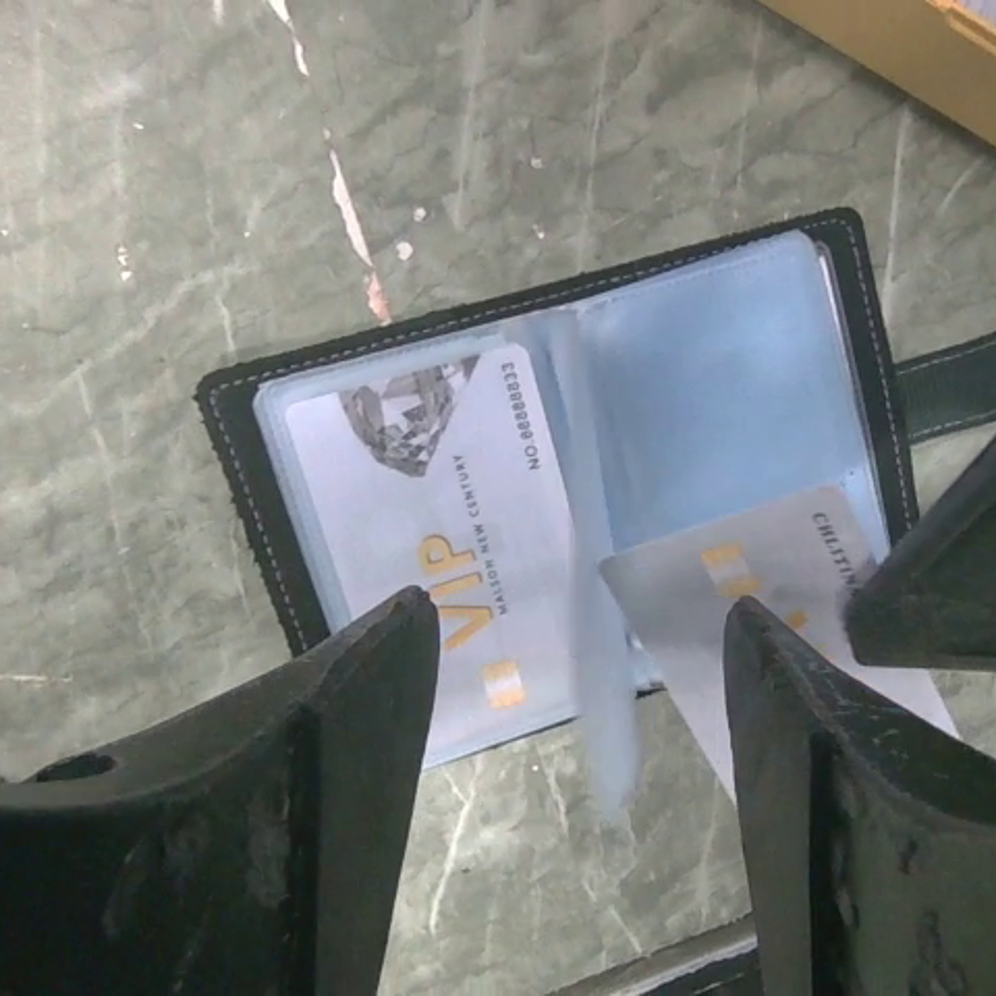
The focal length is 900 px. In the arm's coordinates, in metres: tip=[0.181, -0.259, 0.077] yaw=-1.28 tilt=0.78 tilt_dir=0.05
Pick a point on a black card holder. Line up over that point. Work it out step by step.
Black card holder: at (258, 467)
Going straight down, the gripper lands at: (530, 545)
Offset right in the picture ≈ -0.059 m
Offset up in the picture ≈ 0.018 m
Picture right, in the arm's axes = (cos(yaw), sin(yaw)) = (cos(-1.28), sin(-1.28)) = (0.287, -0.958)
Picture up, in the arm's axes = (-sin(yaw), cos(yaw)) = (0.958, 0.287)
Move = offset right × picture right + offset up × picture up = -0.059 × (0.287, -0.958) + 0.018 × (0.958, 0.287) = (0.000, 0.062) m
New position = tip + move = (0.181, -0.259) + (0.000, 0.062) = (0.181, -0.197) m
Distance to move = √(0.000² + 0.062²) = 0.062 m
Lined up before moving (within 0.02 m)? 0.062 ≥ 0.02, so no
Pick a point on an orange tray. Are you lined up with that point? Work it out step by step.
Orange tray: at (963, 94)
Going straight down, the gripper lands at: (530, 545)
Offset right in the picture ≈ 0.094 m
Offset up in the picture ≈ 0.101 m
Picture right, in the arm's axes = (cos(yaw), sin(yaw)) = (cos(-1.28), sin(-1.28)) = (0.287, -0.958)
Picture up, in the arm's axes = (-sin(yaw), cos(yaw)) = (0.958, 0.287)
Move = offset right × picture right + offset up × picture up = 0.094 × (0.287, -0.958) + 0.101 × (0.958, 0.287) = (0.124, -0.061) m
New position = tip + move = (0.181, -0.259) + (0.124, -0.061) = (0.305, -0.320) m
Distance to move = √(0.124² + (-0.061)²) = 0.138 m
Lined up (within 0.02 m)? 0.138 ≥ 0.02, so no
